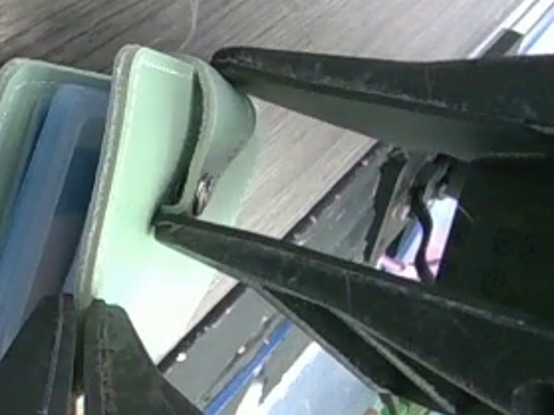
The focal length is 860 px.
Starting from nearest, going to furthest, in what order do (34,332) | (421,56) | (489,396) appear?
1. (34,332)
2. (489,396)
3. (421,56)

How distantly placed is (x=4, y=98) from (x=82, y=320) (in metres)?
0.042

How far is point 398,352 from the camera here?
181mm

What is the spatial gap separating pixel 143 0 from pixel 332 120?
5.1 centimetres

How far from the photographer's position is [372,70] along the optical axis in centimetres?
17.9

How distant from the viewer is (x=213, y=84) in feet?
0.561

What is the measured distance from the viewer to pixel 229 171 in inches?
7.70

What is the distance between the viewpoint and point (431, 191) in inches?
19.70

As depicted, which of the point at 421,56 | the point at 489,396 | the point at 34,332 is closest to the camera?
the point at 34,332

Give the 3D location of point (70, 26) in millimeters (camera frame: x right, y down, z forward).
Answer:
(-38, -34, 155)

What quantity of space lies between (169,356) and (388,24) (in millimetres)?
151

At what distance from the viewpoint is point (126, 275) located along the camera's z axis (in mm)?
163

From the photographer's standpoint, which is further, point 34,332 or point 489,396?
point 489,396

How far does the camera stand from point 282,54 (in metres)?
0.182

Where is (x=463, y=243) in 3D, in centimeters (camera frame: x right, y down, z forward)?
(4.2, 0.8, 21.5)

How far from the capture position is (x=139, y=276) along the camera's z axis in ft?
0.559

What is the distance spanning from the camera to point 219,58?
0.183 m

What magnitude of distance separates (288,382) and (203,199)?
0.941 ft

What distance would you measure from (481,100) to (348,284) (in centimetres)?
4.3

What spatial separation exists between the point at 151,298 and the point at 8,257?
0.130 feet

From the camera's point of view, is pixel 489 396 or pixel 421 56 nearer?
pixel 489 396

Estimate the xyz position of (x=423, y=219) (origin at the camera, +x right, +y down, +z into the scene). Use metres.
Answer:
(0.079, 0.007, 0.513)
